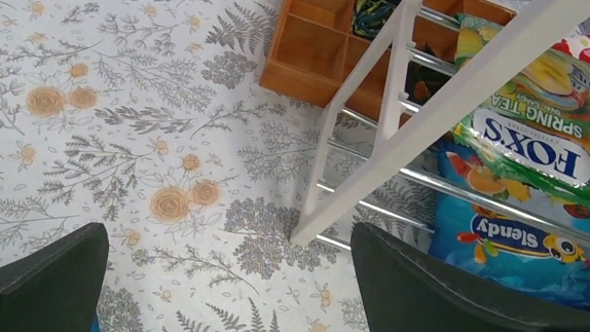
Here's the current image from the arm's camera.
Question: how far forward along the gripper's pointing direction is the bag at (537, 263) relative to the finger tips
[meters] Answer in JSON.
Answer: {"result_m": 0.132}

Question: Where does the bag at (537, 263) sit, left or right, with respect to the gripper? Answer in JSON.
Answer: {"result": "right"}

